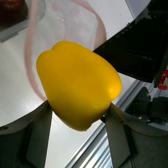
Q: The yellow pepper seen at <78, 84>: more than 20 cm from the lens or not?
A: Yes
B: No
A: B
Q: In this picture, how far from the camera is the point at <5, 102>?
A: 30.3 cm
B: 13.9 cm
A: A
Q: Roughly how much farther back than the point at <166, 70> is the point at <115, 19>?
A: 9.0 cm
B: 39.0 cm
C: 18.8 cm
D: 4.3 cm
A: B
